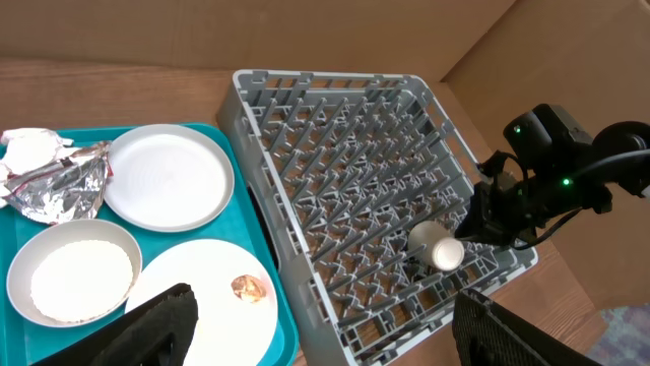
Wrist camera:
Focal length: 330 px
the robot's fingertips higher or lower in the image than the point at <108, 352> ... higher
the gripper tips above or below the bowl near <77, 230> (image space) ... below
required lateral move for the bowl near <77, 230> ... left
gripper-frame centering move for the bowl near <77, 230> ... left by 0.29 m and down by 0.15 m
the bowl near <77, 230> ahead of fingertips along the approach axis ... 0.25 m
